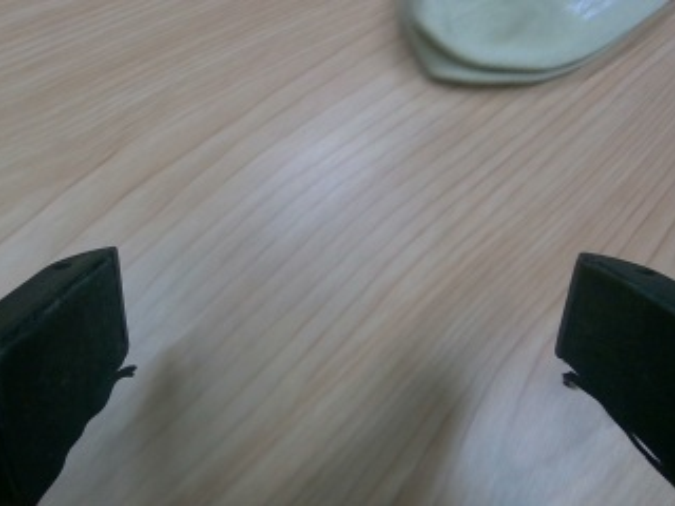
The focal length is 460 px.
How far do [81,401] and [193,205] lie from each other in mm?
66

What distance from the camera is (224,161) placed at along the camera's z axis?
0.439 ft

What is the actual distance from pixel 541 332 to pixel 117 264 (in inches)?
4.22

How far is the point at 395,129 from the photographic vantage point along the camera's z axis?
5.94 inches

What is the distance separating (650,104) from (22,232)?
21.4 centimetres

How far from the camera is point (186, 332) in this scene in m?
0.109

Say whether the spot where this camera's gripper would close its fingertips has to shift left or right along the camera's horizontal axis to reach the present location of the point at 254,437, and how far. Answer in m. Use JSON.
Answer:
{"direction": "left", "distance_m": 0.020}

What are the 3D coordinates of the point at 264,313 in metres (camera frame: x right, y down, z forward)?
(-0.019, 0.015, 0.115)

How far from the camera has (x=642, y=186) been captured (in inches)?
6.22

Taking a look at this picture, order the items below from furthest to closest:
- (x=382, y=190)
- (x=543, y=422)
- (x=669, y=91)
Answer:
(x=669, y=91) > (x=382, y=190) > (x=543, y=422)

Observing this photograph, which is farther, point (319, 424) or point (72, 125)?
point (72, 125)

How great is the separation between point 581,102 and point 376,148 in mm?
82

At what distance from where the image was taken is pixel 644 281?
7.9 cm

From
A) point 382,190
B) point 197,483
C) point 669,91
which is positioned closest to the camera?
point 197,483

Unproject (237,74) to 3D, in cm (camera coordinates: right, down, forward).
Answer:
(-3.4, -6.0, 15.0)

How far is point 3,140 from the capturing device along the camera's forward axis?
0.125 meters

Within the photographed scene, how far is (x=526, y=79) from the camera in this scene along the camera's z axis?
0.172m

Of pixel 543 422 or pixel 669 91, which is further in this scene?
pixel 669 91

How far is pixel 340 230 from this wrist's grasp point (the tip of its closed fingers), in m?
0.021

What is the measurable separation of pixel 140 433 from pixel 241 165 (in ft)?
0.253

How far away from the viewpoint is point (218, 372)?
107mm

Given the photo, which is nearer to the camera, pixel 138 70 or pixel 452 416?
pixel 452 416

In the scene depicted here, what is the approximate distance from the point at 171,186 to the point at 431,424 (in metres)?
0.093

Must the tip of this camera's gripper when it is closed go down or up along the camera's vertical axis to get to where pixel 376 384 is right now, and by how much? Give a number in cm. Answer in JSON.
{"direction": "down", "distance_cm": 2.6}

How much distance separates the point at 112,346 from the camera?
0.082 m

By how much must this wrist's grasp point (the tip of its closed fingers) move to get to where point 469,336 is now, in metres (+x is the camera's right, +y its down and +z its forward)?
(0.033, 0.015, 0.010)

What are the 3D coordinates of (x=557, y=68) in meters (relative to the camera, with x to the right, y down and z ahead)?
(0.082, -0.070, 0.179)
